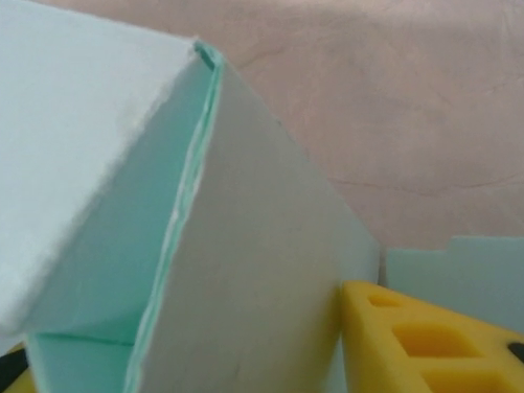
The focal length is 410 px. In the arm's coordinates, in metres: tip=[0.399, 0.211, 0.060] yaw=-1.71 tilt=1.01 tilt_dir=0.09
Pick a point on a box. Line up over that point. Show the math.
Box: pixel (61, 167)
Going straight down, the gripper lands at: (270, 302)
Error right in the image: about -0.008 m
Error up in the image: about 0.009 m
Image right, in the arm's axes = (cos(yaw), sin(yaw)) = (cos(-1.71), sin(-1.71)) = (-0.139, -0.990)
Image up, in the arm's axes = (-sin(yaw), cos(yaw)) = (0.990, -0.139)
Move = error right * image right + error up * image up = -0.008 * (-0.139, -0.990) + 0.009 * (0.990, -0.139) = (0.010, 0.007) m
New position = tip + move = (0.399, 0.211) + (0.010, 0.007) = (0.409, 0.218) m
Distance to move = sqrt(0.010^2 + 0.007^2) = 0.012 m
Lined up before moving (within 0.02 m)? 0.012 < 0.02, so yes
